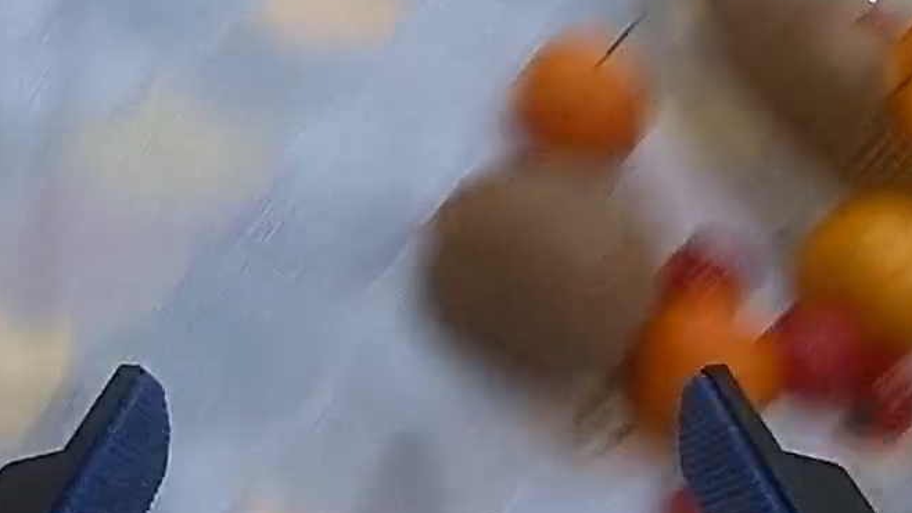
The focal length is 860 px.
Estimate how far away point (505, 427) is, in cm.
20.6
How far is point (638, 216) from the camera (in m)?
0.207
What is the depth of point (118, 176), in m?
0.226
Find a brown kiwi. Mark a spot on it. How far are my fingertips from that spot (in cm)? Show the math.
Where the fingertips would meet: pixel (416, 383), depth ≈ 13.1 cm
Brown kiwi: pixel (544, 262), depth ≈ 19.5 cm
Forward = object depth - fingertip depth = 19.5 - 13.1 = 6.4 cm
Right of the fingertips ≈ 2.9 cm
Down from the fingertips ≈ -1.1 cm
Total distance = sqrt(forward^2 + right^2 + down^2) = sqrt(6.4^2 + 2.9^2 + (-1.1)^2) = 7.1 cm
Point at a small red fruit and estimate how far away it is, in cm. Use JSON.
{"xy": [829, 357], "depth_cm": 22.7}
